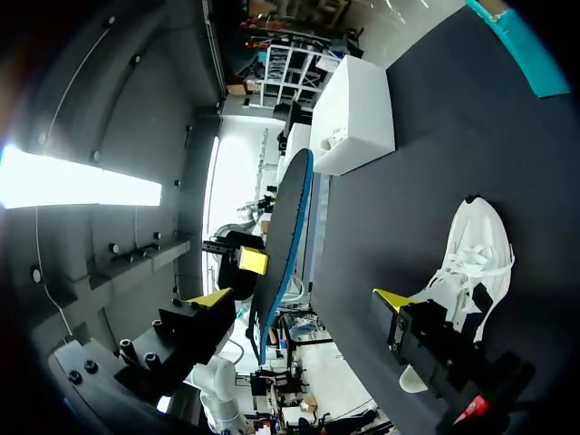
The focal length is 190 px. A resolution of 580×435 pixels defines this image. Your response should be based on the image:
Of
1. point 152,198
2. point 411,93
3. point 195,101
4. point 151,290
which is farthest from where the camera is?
point 195,101

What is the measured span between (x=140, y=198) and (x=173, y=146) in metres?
2.679

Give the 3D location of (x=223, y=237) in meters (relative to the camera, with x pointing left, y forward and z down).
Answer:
(0.120, 0.267, 0.022)

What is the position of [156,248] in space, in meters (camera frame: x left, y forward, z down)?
(2.923, 2.935, 0.511)

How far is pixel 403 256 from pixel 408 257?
0.052ft

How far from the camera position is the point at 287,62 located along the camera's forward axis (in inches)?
97.12

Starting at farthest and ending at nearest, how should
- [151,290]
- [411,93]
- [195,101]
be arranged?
1. [195,101]
2. [151,290]
3. [411,93]

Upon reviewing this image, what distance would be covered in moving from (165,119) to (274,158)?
2795mm

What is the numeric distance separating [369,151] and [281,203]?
0.374m

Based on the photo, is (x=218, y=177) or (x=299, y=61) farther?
(x=218, y=177)

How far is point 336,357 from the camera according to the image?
2.094 metres

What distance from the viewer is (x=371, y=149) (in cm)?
44.9

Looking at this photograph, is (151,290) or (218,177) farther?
(218,177)

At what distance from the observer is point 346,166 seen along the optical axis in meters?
0.628

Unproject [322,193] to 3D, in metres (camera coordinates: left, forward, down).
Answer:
(-0.099, 0.995, -0.156)

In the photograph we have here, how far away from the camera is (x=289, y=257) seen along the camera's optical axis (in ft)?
0.458

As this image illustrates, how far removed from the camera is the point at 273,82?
3.061m

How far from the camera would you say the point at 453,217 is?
25.5 centimetres

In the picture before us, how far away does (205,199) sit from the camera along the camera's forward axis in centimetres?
432.7

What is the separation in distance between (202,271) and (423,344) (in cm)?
531.5

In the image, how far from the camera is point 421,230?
1.091 feet

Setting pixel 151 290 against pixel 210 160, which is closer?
pixel 151 290

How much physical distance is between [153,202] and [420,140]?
2592mm
